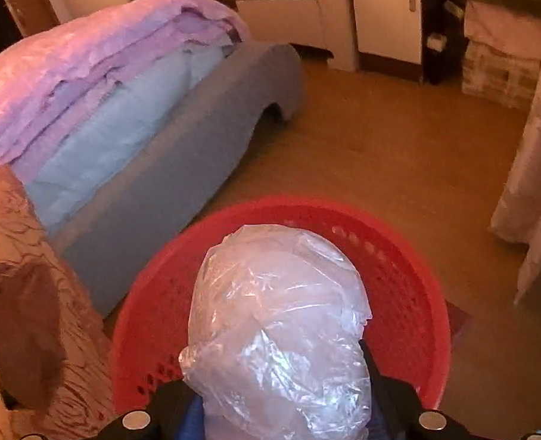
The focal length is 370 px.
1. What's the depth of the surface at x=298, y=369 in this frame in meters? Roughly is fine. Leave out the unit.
0.08
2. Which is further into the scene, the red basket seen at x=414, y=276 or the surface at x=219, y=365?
red basket seen at x=414, y=276
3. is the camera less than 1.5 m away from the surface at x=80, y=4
no
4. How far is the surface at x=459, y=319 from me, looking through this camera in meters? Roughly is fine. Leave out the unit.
0.68
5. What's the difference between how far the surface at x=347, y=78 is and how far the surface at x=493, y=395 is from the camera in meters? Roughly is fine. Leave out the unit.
0.87
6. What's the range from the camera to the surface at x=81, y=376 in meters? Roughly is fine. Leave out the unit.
0.24
